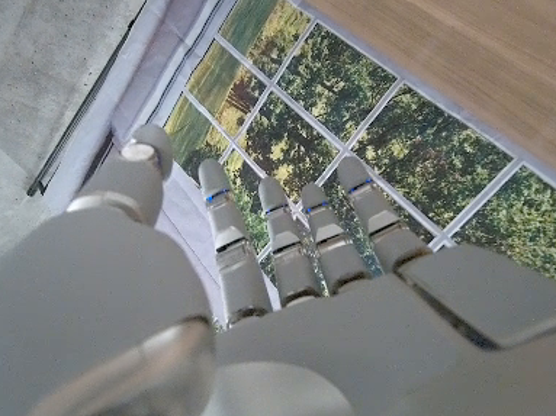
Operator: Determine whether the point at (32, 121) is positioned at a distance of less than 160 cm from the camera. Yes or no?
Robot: Yes
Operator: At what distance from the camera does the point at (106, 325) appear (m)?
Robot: 0.043 m.
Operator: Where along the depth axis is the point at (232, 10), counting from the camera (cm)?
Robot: It's about 70.3 cm away.
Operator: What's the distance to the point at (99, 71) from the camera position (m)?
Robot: Roughly 0.931 m.
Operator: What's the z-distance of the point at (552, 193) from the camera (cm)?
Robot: Somewhere near 42.9 cm.
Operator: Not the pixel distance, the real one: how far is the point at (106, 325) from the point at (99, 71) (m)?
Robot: Looks like 1.086 m.
